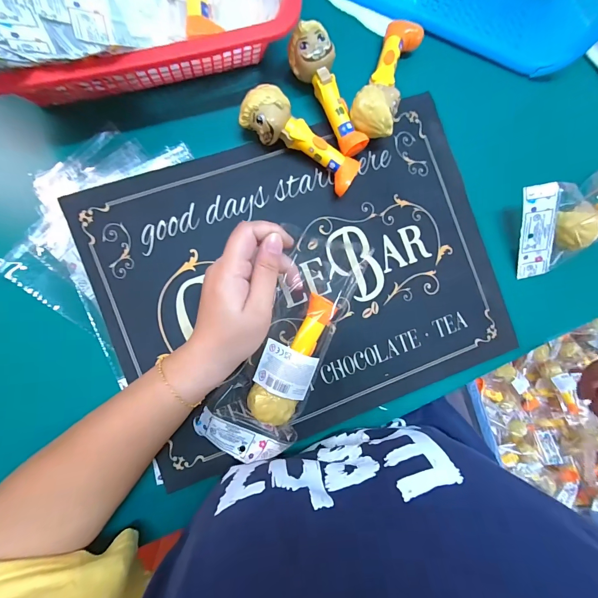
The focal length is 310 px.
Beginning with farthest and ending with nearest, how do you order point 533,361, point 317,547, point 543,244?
1. point 533,361
2. point 543,244
3. point 317,547

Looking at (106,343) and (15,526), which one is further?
(106,343)

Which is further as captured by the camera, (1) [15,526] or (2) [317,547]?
(1) [15,526]

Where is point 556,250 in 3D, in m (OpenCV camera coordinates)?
(0.272, -0.052, 0.332)

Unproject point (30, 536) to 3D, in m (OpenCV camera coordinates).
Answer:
(-0.192, 0.169, 0.224)

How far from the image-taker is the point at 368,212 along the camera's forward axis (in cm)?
32.9

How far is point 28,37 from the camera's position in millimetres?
237

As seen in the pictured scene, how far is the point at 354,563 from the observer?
168 millimetres

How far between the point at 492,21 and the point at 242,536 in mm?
538

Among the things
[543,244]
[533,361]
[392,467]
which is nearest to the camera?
[392,467]

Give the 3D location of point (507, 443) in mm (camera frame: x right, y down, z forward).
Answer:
(550, 382, 827)

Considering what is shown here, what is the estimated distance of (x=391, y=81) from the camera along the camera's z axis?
30.9 cm

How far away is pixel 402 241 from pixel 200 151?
22.6 cm

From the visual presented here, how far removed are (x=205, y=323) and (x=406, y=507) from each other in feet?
0.61

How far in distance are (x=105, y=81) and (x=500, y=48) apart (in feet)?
1.34

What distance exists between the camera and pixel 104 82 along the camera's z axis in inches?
10.82

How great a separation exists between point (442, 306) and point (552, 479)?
868 mm

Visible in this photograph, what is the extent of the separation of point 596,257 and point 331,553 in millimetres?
425

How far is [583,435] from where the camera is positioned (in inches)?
32.65

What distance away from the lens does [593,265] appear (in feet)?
1.23

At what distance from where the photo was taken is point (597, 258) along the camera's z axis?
37.0 cm

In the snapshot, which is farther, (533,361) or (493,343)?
(533,361)

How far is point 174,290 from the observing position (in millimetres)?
303
